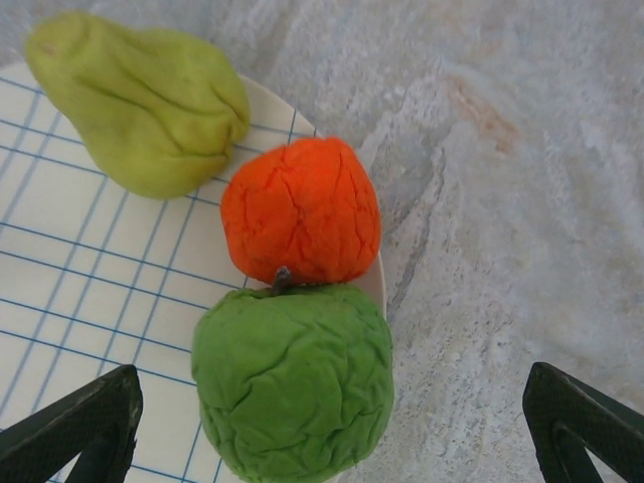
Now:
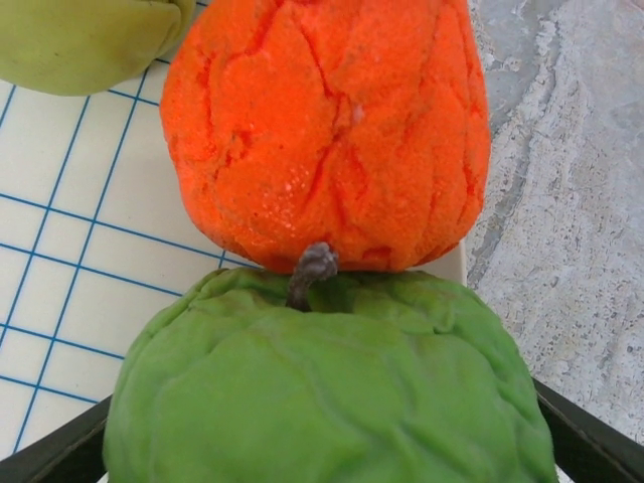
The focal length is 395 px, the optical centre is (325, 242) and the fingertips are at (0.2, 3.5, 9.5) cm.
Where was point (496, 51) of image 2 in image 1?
[406, 165]
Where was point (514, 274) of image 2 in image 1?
[422, 298]
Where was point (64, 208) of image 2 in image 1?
[152, 261]
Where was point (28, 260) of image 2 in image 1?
[129, 291]
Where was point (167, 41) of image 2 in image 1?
[219, 171]
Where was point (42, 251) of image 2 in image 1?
[138, 286]
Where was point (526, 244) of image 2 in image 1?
[429, 279]
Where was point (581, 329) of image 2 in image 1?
[467, 332]
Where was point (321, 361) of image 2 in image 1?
[287, 307]
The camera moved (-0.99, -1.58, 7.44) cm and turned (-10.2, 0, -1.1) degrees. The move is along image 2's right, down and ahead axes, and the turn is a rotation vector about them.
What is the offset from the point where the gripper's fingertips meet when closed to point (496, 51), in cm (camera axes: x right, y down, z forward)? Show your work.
In image 1: (406, 165)
Lens distortion: small
Without the rotation = (406, 165) rotated by (10.2, 0, 1.1) degrees = (413, 90)
Parallax in x = 413 - 496 = -83 px
Pixels from centre = 413 - 325 = 88 px
Depth = (focal length × move right - pixels from centre × move ahead) / parallax = (395 × (-0.99) - 88 × 7.44) / (-83) = (-391.05 - 654.72) / (-83) = -1045.77 / (-83) = 12.6 cm
Right of the camera = (x - centre x) × depth / focal length = (496 - 325) × 12.6 / 395 = 5.5 cm
Down from the camera = (y - centre y) × depth / focal length = (51 - 242) × 12.6 / 395 = -6.1 cm
Offset = (right, down, depth) - fingertips = (5.5, -6.1, 12.6) - (0.2, 3.5, 9.5) = (5.3, -9.6, 3.1) cm
Between the fingers? no
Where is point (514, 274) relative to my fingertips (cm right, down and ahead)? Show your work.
In image 1: (422, 298)
Lens distortion: small
Without the rotation = (422, 298) rotated by (10.2, 0, 1.1) degrees = (421, 229)
Parallax in x = 421 - 514 = -93 px
Pixels from centre = 421 - 325 = 96 px
Depth = (focal length × move right - pixels from centre × move ahead) / parallax = (395 × (-0.99) - 96 × 7.44) / (-93) = (-391.05 - 714.24) / (-93) = -1105.29 / (-93) = 11.9 cm
Right of the camera = (x - centre x) × depth / focal length = (514 - 325) × 11.9 / 395 = 5.7 cm
Down from the camera = (y - centre y) × depth / focal length = (274 - 242) × 11.9 / 395 = 1.0 cm
Offset = (right, down, depth) - fingertips = (5.7, 1.0, 11.9) - (0.2, 3.5, 9.5) = (5.5, -2.5, 2.4) cm
Between the fingers? no
